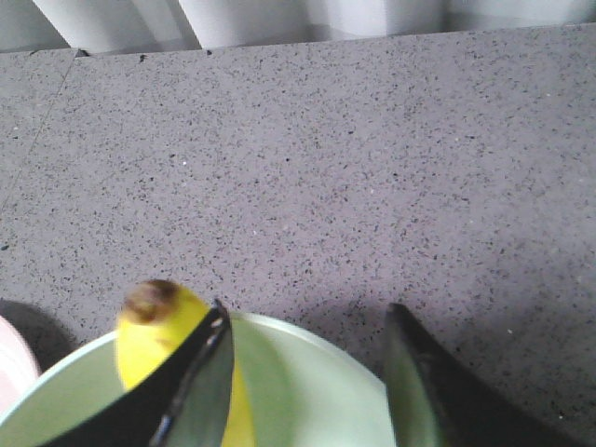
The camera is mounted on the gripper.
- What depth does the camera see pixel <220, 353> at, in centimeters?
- About 9.9 cm from the camera.
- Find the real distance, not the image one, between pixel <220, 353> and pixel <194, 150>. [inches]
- About 10.2 in apart.
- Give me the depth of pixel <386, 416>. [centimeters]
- Around 15.1 cm.
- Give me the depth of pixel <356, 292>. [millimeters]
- About 263 mm.
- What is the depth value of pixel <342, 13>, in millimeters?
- Close to 359 mm.
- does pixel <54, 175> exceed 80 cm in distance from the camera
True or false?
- false
